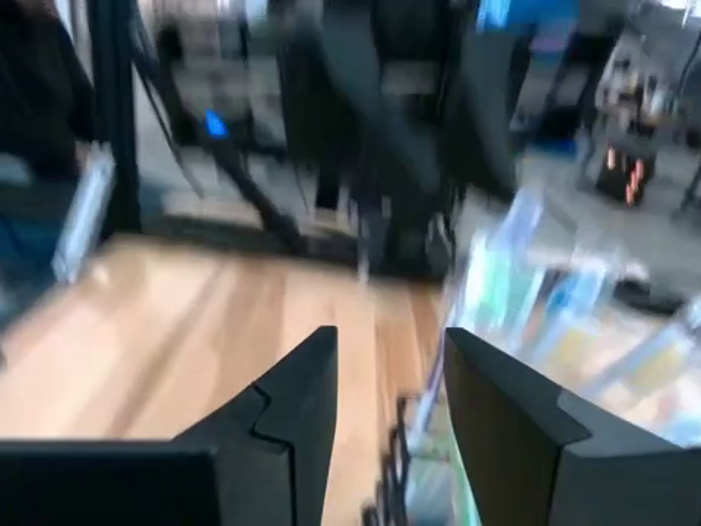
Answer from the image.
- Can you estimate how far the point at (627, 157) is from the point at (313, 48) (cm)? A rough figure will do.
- 508 cm
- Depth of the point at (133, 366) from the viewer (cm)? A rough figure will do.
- 39 cm
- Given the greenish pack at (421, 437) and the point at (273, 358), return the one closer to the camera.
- the greenish pack at (421, 437)
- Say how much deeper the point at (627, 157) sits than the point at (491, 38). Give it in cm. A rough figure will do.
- 425 cm
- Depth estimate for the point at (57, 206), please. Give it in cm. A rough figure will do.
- 59 cm
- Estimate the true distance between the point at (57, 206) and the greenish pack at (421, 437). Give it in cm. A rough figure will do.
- 57 cm
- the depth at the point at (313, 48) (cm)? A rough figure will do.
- 16 cm
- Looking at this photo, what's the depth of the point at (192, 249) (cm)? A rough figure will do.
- 59 cm
